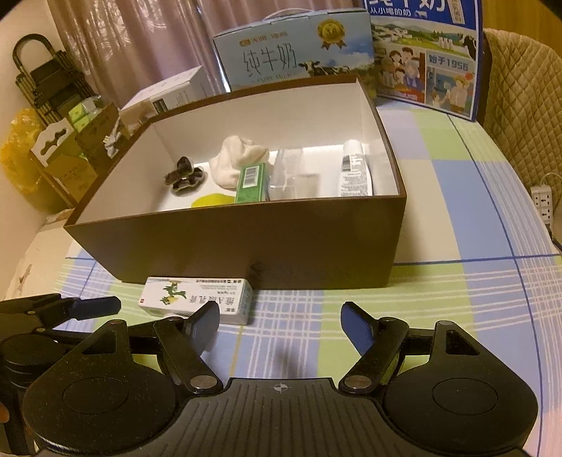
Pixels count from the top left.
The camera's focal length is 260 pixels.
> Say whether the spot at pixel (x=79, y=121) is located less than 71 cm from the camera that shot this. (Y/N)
N
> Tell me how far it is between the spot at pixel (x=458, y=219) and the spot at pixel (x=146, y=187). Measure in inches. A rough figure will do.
About 18 in.
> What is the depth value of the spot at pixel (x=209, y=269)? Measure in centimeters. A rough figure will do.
Roughly 24 cm from the viewpoint.
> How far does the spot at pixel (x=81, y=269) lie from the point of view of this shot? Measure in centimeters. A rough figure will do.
About 36 cm from the camera.
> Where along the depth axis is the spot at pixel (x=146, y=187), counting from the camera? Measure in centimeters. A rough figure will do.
The spot at pixel (x=146, y=187) sits about 38 cm away.
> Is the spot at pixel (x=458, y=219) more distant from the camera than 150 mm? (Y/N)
Y
